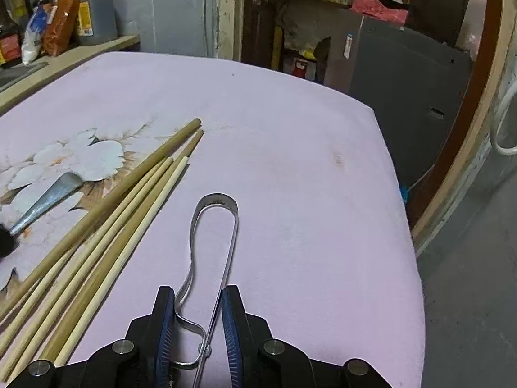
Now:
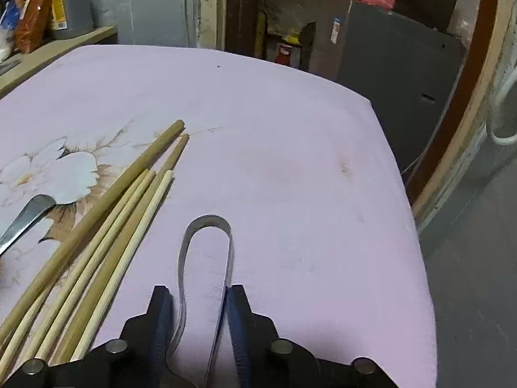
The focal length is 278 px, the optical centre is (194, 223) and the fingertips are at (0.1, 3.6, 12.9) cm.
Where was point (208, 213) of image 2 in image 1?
[218, 192]
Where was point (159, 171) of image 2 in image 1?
[176, 158]
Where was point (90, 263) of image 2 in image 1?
[113, 227]
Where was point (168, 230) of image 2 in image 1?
[182, 203]
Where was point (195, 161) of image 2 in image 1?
[209, 153]
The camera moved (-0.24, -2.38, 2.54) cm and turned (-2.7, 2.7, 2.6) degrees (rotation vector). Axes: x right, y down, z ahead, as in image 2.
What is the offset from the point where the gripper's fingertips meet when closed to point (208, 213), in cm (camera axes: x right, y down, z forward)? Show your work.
Same point in image 1: (218, 192)
Lens distortion: small
With the camera's turn undone = (218, 192) rotated by (2.7, -2.7, -2.6) degrees = (203, 178)
Shift in y = 178 − 213 = -35 px
Pixels from centre = 178 − 223 = -45 px
Depth = (focal length × move down − pixels from centre × move ahead) / shift = (278 × (-2.38) − (-45) × 2.54) / (-35) = (-661.64 − (-114.3)) / (-35) = -547.34 / (-35) = 15.6 cm
Right of the camera = (x − centre x) × depth / focal length = (208 − 194) × 15.6 / 278 = 0.8 cm
Down from the camera = (y − centre y) × depth / focal length = (213 − 223) × 15.6 / 278 = -0.6 cm
From the fingertips = (right, down, depth) − fingertips = (0.8, -0.6, 15.6) − (0.1, 3.6, 12.9) = (0.7, -4.2, 2.7) cm
Between the fingers? no
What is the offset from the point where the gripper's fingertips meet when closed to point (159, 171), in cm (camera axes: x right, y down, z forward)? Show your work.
Same point in image 1: (176, 158)
Lens distortion: small
With the camera's turn undone = (176, 158) rotated by (2.7, -2.7, -2.6) degrees = (159, 145)
Shift in y = 145 − 171 = -26 px
Pixels from centre = 145 − 223 = -78 px
Depth = (focal length × move down − pixels from centre × move ahead) / shift = (278 × (-2.38) − (-78) × 2.54) / (-26) = (-661.64 − (-198.12)) / (-26) = -463.52 / (-26) = 17.8 cm
Right of the camera = (x − centre x) × depth / focal length = (159 − 194) × 17.8 / 278 = -2.2 cm
Down from the camera = (y − centre y) × depth / focal length = (171 − 223) × 17.8 / 278 = -3.3 cm
From the fingertips = (right, down, depth) − fingertips = (-2.2, -3.3, 17.8) − (0.1, 3.6, 12.9) = (-2.3, -6.9, 4.9) cm
Between the fingers? no
